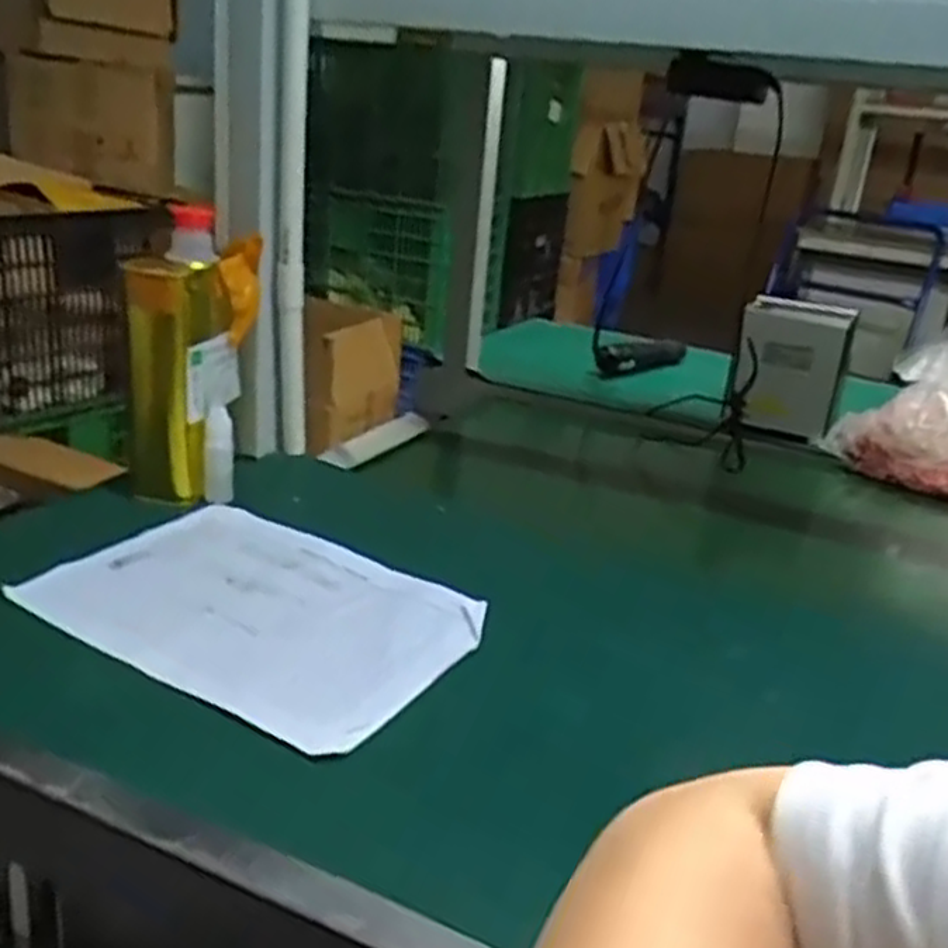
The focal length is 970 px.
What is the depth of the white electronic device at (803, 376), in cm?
113.9
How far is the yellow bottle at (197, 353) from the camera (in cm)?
84.4
